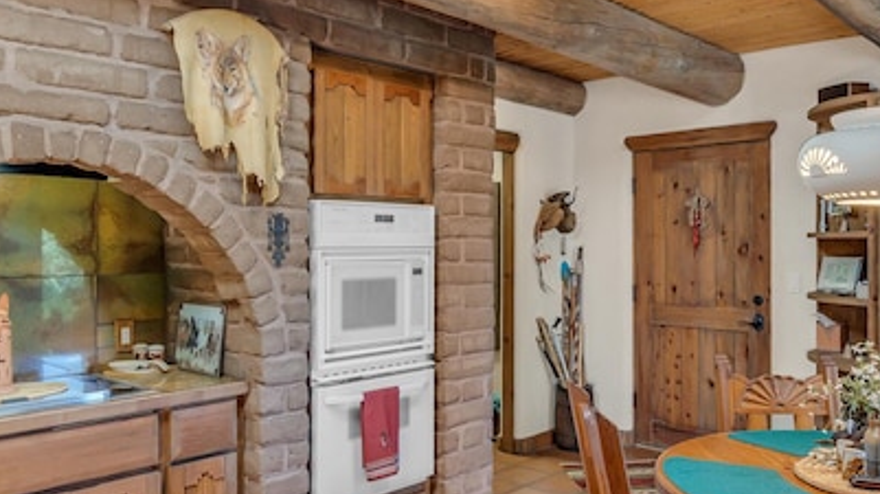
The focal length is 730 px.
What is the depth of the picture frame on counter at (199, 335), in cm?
292.2
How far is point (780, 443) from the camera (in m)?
2.441
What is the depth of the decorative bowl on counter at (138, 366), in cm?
292.2
